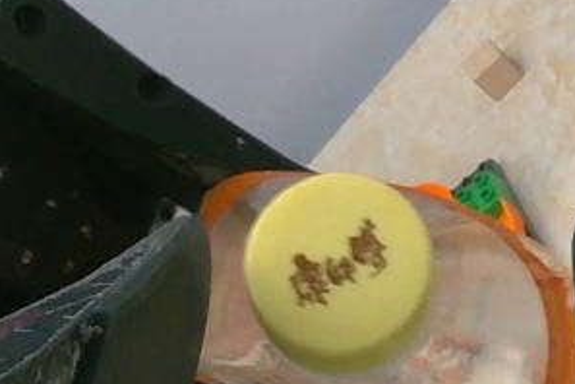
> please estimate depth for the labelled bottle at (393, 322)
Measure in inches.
Looks like 4.9 inches.
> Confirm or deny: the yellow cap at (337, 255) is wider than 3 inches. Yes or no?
No.
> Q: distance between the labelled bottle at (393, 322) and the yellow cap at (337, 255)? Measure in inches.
Approximately 0.5 inches.
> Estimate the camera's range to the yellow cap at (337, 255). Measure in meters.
0.125 meters.
